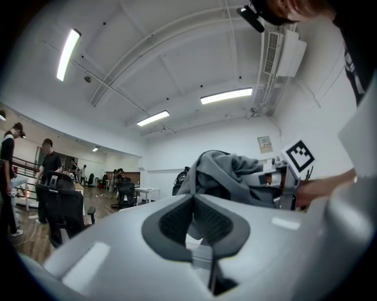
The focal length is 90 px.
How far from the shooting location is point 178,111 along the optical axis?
2851 mm

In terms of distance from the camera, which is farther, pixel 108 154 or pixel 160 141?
pixel 108 154

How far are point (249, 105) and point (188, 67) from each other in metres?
2.011

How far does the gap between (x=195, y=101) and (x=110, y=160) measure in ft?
23.420

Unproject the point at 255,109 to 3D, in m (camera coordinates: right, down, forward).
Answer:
(1.866, -1.161, 2.085)

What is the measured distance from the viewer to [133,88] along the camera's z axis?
1912mm

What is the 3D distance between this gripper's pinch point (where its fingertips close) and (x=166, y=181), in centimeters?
359.2

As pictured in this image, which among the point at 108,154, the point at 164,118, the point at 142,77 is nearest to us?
the point at 142,77

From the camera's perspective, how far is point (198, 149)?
10.271 ft

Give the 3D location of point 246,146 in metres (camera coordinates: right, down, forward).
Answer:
(1.804, -0.105, 2.573)

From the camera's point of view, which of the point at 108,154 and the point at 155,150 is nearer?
the point at 155,150

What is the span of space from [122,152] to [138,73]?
290.1cm

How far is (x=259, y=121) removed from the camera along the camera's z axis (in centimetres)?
256.1

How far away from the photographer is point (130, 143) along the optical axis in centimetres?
334.6

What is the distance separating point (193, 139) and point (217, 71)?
2261mm

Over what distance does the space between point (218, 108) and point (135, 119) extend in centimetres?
300.5

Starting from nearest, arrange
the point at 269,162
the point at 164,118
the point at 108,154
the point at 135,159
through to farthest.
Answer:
the point at 269,162, the point at 164,118, the point at 135,159, the point at 108,154

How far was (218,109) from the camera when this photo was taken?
2.747 m

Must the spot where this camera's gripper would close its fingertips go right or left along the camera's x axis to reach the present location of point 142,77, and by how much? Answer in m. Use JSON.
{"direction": "left", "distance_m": 1.172}

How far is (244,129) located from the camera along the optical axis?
2703 millimetres

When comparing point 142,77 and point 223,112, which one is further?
point 223,112

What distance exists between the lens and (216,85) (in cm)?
193.9

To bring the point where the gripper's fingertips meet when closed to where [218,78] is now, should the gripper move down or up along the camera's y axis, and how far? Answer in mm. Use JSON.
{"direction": "up", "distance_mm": 1833}

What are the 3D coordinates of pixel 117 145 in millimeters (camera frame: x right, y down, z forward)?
(-2709, -167, 2772)

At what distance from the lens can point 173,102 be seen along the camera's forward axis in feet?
7.992

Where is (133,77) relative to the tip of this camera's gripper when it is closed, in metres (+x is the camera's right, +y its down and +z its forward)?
(-1.393, -1.852, 1.493)

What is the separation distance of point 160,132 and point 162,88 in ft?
6.311
